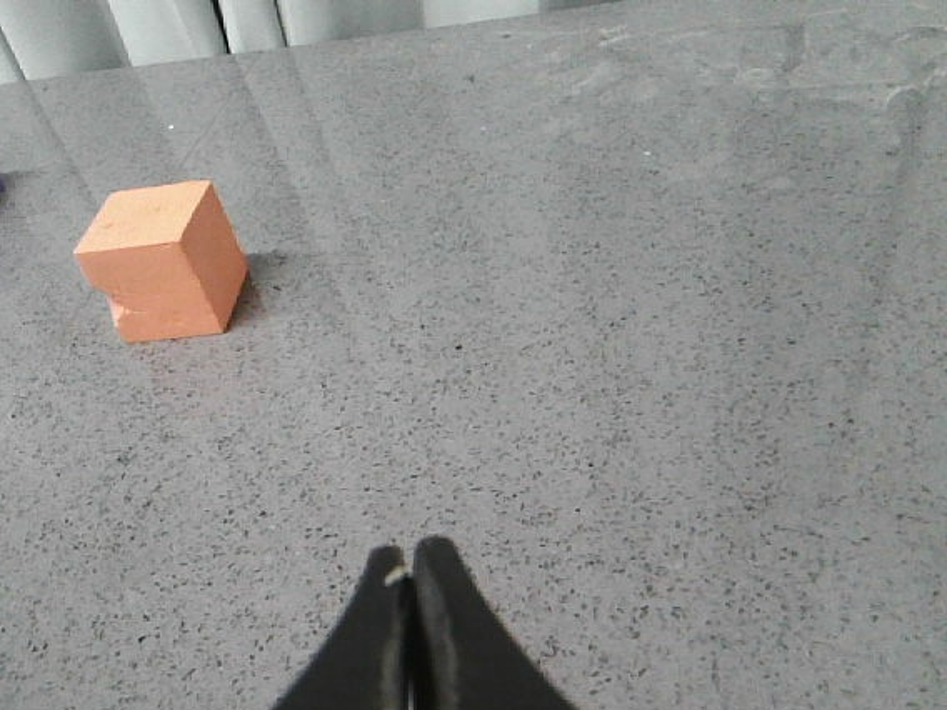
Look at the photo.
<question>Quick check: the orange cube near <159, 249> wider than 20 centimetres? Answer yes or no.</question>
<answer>No.</answer>
